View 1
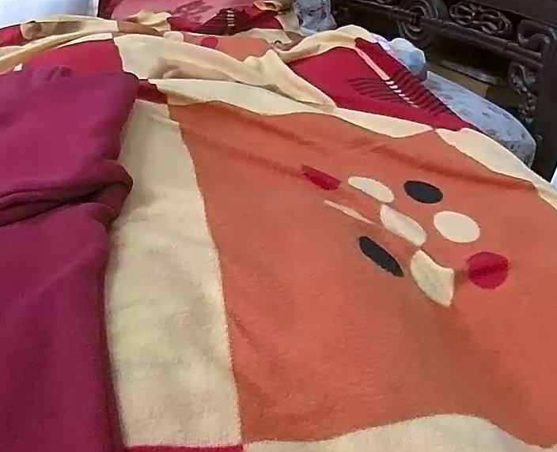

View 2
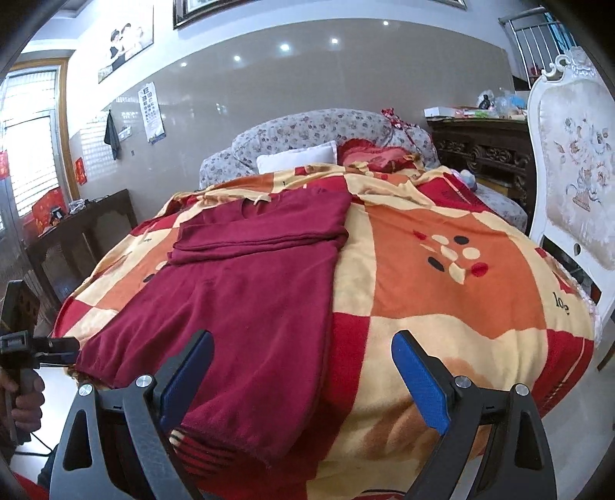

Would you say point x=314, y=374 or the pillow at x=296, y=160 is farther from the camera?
The pillow at x=296, y=160.
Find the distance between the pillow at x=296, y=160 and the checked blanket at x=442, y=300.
Roughly 39.7 inches.
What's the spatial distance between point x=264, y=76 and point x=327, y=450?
Roughly 69.0 inches.
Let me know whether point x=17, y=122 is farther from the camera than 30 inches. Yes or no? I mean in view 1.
No.
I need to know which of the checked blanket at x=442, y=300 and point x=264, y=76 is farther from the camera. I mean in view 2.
Point x=264, y=76.
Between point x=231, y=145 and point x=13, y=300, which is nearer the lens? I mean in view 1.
Point x=13, y=300.
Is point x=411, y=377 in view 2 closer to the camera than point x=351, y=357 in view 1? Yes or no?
Yes.
